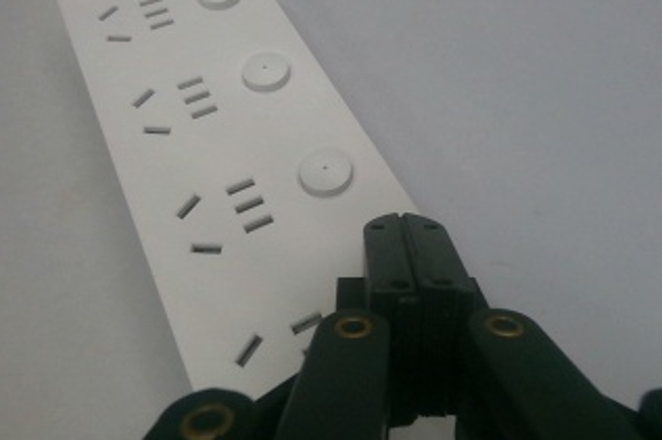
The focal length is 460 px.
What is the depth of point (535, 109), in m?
0.178
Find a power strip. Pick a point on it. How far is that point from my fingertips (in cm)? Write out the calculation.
Where the fingertips would meet: pixel (386, 251), depth ≈ 11.2 cm
Power strip: pixel (191, 153), depth ≈ 12.7 cm
Forward = object depth - fingertip depth = 12.7 - 11.2 = 1.5 cm
Right of the fingertips ≈ -5.3 cm
Down from the fingertips ≈ -2.7 cm
Total distance = √(forward² + right² + down²) = √(1.5² + (-5.3)² + (-2.7)²) = 6.1 cm
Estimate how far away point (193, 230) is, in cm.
11.7
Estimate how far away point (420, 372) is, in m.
0.075
